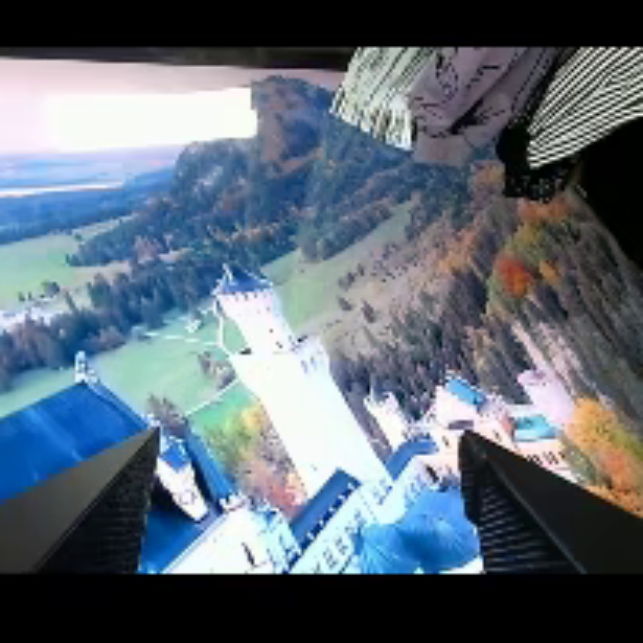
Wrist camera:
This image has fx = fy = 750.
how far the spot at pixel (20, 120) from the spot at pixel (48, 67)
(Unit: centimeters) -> 9.2 centimetres.
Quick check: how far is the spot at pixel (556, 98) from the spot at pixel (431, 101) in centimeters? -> 14.0 centimetres.
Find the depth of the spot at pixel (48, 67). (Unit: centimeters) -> 74.4 centimetres.
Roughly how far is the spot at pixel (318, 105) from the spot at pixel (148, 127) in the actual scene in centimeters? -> 24.1 centimetres.
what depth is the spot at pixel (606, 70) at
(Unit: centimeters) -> 81.3 centimetres.
